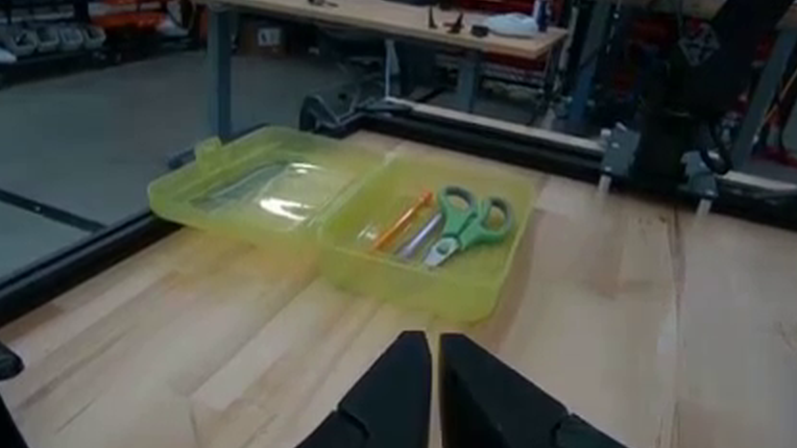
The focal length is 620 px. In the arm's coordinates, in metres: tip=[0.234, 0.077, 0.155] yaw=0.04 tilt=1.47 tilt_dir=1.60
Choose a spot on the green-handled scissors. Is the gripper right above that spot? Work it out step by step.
Green-handled scissors: at (467, 231)
Where the gripper would land: below the image
Offset right in the image ≈ 0.074 m
Offset up in the image ≈ 0.399 m
Image right, in the arm's axes = (cos(yaw), sin(yaw)) = (cos(0.04), sin(0.04)) = (0.999, 0.040)
Image up, in the arm's axes = (-sin(yaw), cos(yaw)) = (-0.040, 0.999)
Move = offset right × image right + offset up × image up = 0.074 × (0.999, 0.040) + 0.399 × (-0.040, 0.999) = (0.058, 0.402) m
New position = tip + move = (0.234, 0.077) + (0.058, 0.402) = (0.292, 0.479) m
Length of the move = √(0.058² + 0.402²) = 0.406 m
Lined up (within 0.02 m)? 0.406 ≥ 0.02, so no
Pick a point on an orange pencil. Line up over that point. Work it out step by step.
Orange pencil: at (390, 233)
Where the gripper would land: below the image
Offset right in the image ≈ 0.009 m
Offset up in the image ≈ 0.391 m
Image right, in the arm's axes = (cos(yaw), sin(yaw)) = (cos(0.04), sin(0.04)) = (0.999, 0.040)
Image up, in the arm's axes = (-sin(yaw), cos(yaw)) = (-0.040, 0.999)
Move = offset right × image right + offset up × image up = 0.009 × (0.999, 0.040) + 0.391 × (-0.040, 0.999) = (-0.007, 0.391) m
New position = tip + move = (0.234, 0.077) + (-0.007, 0.391) = (0.227, 0.468) m
Length of the move = √((-0.007)² + 0.391²) = 0.391 m
Lined up already (within 0.02 m)? 0.391 ≥ 0.02, so no
